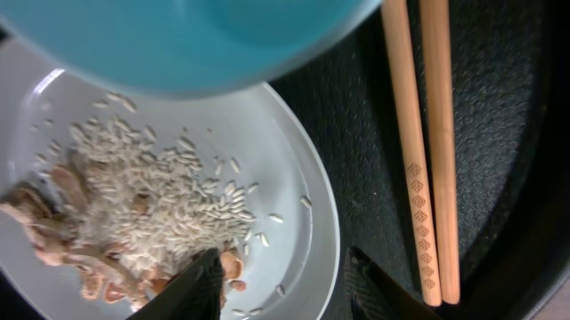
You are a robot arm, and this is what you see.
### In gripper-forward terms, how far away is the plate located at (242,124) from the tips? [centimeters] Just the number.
5.0

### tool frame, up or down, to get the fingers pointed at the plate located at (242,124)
up

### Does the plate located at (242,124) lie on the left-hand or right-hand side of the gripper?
left

